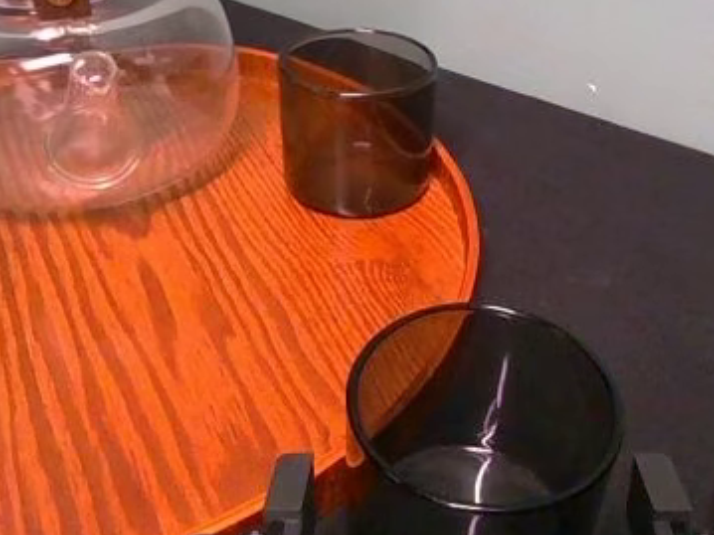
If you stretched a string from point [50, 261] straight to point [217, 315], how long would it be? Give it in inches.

2.9 inches

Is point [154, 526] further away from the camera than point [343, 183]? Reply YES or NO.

NO

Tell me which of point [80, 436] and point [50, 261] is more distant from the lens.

Point [50, 261]

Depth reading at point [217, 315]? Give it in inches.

11.3 inches

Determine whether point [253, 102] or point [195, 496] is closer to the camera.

Point [195, 496]

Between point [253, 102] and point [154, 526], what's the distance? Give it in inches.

10.0 inches

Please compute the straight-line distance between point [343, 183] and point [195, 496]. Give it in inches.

5.7 inches

